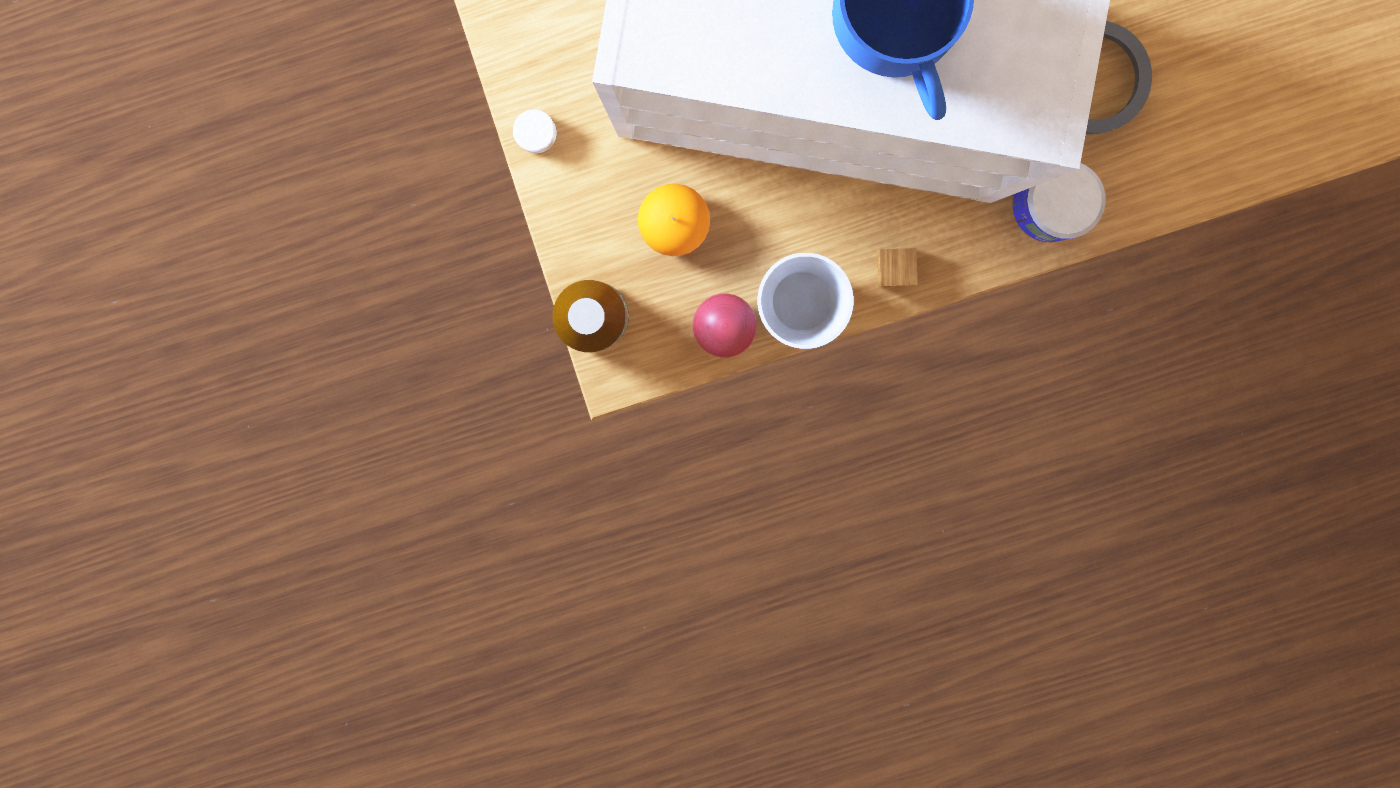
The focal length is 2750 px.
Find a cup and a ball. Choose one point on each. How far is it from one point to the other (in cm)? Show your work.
Cup: at (805, 300), depth ≈ 243.9 cm
Ball: at (724, 325), depth ≈ 238.7 cm
Difference in the image plane ≈ 7.6 cm
Depth difference = 243.9 − 238.7 = 5.2 cm
Distance = √(difference in the image plane² + depth difference²) = √(7.6² + 5.2²) = 9.2 cm
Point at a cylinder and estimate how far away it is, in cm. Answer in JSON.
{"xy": [534, 131], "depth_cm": 240.7}
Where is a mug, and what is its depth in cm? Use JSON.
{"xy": [903, 39], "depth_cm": 185.9}
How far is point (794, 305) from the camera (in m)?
2.44
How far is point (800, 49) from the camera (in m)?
1.86
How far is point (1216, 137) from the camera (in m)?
2.44
